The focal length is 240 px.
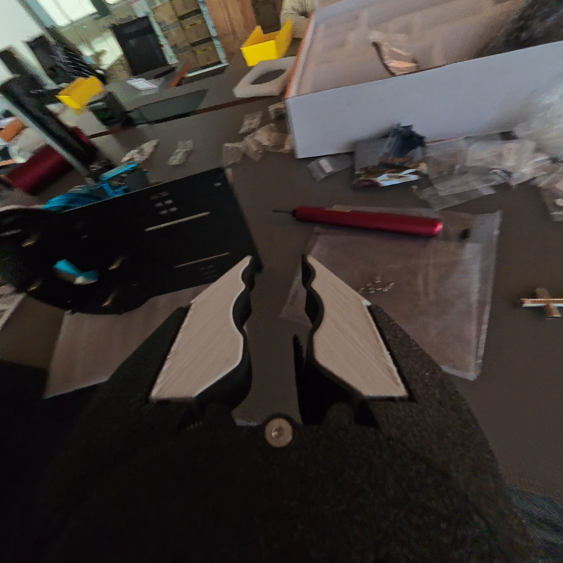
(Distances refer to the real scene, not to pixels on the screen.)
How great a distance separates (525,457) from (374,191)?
28.2 centimetres

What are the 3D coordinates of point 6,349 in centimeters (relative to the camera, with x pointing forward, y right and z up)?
(36.2, -42.1, -10.4)

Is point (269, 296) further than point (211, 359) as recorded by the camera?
Yes

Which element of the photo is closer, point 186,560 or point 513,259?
point 186,560

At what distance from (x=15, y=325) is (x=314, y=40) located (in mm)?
688

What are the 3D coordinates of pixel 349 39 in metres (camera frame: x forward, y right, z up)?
(0.370, 0.107, 0.379)

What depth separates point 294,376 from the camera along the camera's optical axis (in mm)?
230

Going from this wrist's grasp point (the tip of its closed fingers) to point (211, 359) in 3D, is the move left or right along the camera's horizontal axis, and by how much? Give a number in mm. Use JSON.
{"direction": "left", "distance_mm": 20}

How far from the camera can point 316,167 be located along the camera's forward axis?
35.4 centimetres

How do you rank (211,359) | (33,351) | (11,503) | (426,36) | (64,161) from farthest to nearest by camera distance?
(64,161)
(33,351)
(426,36)
(11,503)
(211,359)

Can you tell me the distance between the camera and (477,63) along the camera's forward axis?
0.792ft

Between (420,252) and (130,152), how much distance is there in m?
0.636

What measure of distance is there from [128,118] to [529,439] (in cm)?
97.1

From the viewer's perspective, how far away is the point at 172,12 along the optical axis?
10.378ft

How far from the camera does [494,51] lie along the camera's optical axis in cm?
28.2

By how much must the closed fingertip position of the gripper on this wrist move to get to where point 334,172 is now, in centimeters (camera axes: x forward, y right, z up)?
(18.9, 7.7, 14.3)

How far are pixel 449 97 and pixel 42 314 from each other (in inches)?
25.20

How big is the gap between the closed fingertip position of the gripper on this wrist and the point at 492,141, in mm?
305

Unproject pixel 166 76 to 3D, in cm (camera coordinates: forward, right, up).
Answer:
(175.2, -85.6, 152.4)

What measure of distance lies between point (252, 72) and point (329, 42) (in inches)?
9.28

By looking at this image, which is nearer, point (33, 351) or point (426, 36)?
point (426, 36)

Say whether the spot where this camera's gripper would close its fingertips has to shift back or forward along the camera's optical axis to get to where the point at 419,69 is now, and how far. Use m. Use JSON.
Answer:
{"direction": "forward", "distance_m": 0.148}

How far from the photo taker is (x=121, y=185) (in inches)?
15.67

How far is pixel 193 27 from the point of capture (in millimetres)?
3248

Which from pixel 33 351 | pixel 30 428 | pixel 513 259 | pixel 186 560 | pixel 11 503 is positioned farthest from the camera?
pixel 33 351

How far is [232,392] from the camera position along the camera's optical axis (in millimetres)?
71

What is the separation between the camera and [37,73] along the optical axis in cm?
407.3
